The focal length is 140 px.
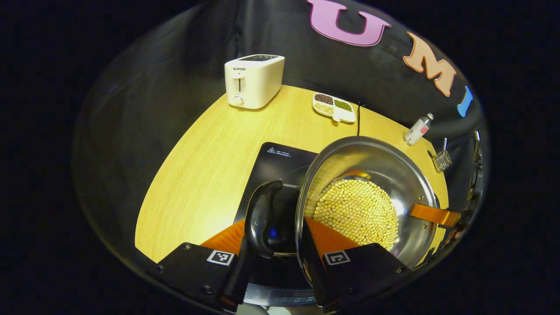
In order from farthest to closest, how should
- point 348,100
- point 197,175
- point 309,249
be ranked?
point 348,100, point 197,175, point 309,249

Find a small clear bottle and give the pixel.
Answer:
[418,129]

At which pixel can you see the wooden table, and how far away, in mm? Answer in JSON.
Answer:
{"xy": [205, 153], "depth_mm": 276}

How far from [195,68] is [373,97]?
707mm

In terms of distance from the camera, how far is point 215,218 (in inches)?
7.93

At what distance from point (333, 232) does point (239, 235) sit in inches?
3.11

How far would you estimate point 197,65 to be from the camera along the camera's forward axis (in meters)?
0.26

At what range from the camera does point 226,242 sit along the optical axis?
0.08 m

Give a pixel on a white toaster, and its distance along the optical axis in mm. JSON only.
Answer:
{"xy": [253, 81], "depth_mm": 291}

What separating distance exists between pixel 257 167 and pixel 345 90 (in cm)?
58.2

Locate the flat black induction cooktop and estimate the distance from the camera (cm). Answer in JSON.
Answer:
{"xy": [280, 164], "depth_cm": 23.0}

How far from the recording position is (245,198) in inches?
7.48

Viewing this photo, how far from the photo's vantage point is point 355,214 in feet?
0.57

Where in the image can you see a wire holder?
(442,160)

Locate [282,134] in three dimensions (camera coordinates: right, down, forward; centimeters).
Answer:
(0.5, -7.3, 34.1)

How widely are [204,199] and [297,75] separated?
0.62 metres

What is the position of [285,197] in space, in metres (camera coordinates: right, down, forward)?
(0.007, 0.061, 0.195)

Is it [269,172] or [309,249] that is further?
[269,172]

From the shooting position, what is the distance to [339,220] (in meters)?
0.17

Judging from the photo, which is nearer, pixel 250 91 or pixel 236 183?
pixel 236 183

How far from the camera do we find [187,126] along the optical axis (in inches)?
13.63

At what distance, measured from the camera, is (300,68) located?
1.554 ft
